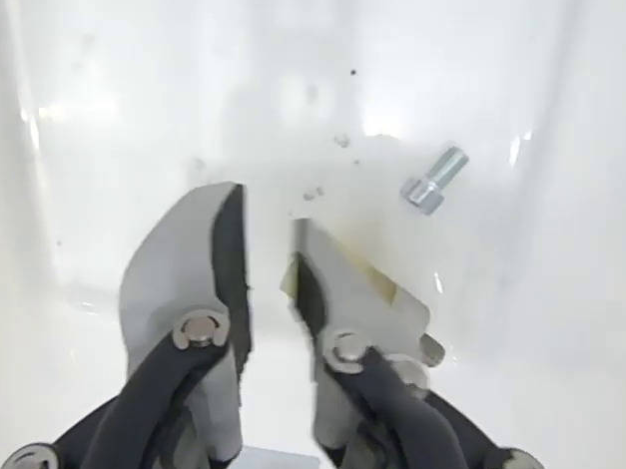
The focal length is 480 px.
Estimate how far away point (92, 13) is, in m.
0.156
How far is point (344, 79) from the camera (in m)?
0.147
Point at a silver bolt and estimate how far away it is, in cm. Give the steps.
Position in the image: (432, 181)
Edges: (411, 206), (468, 156)
Size in the image = √((468 − 411)² + (206 − 156)²) = 76 px
True size ≈ 2.3 cm
Depth = focal length × true size / size in the image = 480 × 2.3 / 76 = 14.5 cm
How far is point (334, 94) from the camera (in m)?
0.150
